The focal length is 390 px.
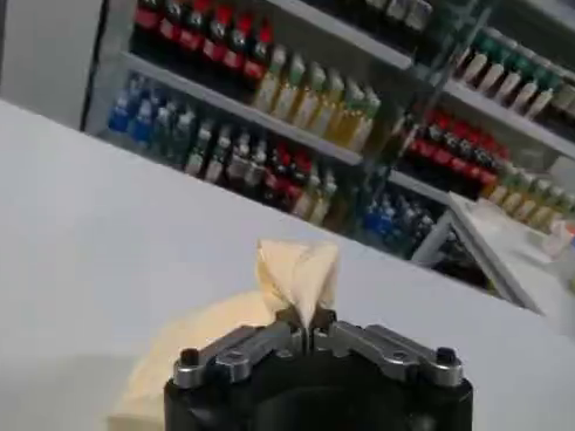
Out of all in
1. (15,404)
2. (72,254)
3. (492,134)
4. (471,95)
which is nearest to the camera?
(15,404)

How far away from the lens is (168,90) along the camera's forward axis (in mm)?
1462

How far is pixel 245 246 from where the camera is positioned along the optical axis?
534 millimetres

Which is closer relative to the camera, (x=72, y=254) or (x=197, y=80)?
(x=72, y=254)

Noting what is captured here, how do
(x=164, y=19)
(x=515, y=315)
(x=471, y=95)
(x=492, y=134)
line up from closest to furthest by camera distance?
(x=515, y=315) → (x=164, y=19) → (x=471, y=95) → (x=492, y=134)

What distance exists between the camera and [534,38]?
4.936 feet

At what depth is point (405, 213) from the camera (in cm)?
152.9

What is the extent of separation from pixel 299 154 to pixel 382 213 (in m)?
0.402

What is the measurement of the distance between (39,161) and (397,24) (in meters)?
1.160

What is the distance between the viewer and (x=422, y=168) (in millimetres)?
1471

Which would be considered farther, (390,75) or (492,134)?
(492,134)

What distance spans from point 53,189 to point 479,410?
0.585 metres

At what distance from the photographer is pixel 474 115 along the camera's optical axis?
161.8 centimetres

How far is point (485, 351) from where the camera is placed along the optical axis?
58.8 centimetres

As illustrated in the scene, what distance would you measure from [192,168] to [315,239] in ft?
2.859

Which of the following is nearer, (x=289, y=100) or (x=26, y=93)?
(x=289, y=100)

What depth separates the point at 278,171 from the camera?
1416 mm

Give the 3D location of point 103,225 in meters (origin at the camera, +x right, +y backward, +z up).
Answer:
(-0.214, -0.446, -0.012)

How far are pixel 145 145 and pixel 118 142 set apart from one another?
9.1cm

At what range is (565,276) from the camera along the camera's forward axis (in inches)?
41.72

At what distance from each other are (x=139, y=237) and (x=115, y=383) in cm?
19.0

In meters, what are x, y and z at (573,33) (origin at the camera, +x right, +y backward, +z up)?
(0.998, -1.364, 0.636)

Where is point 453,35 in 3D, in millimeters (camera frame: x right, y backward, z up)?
(481, -1126, 520)
